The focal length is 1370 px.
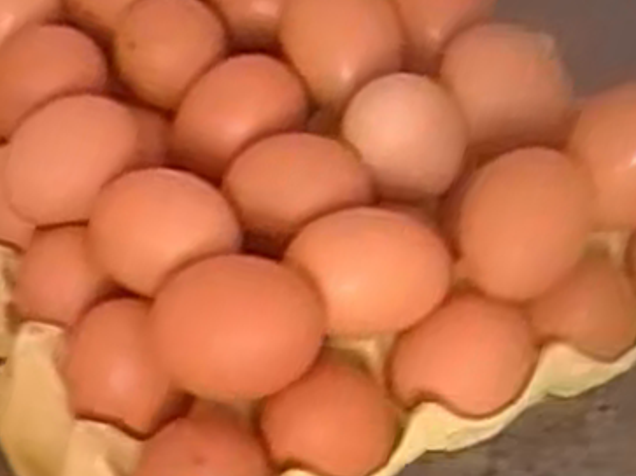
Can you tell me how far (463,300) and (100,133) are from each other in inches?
5.43

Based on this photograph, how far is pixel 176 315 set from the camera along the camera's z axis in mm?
420

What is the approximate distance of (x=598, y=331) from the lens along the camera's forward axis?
0.463 metres

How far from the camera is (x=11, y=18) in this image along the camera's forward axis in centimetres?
54.8

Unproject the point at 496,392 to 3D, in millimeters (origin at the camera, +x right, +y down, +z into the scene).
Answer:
(57, 50, 448)

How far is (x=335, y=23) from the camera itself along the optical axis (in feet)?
1.786

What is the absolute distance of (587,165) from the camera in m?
0.456

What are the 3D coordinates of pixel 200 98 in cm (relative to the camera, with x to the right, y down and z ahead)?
(-4.3, -5.1, 50.5)

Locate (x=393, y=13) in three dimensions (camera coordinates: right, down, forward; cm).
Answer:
(2.7, -8.3, 52.6)

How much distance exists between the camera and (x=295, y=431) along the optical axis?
42.4cm

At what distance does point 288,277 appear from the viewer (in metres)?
0.409

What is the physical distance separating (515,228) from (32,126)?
6.94 inches

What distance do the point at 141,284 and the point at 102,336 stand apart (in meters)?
0.022

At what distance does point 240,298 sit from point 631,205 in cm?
14.4

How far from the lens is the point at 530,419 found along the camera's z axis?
48.6cm

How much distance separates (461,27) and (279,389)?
0.175m

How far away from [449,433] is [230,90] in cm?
14.8

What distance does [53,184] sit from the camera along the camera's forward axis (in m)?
0.479
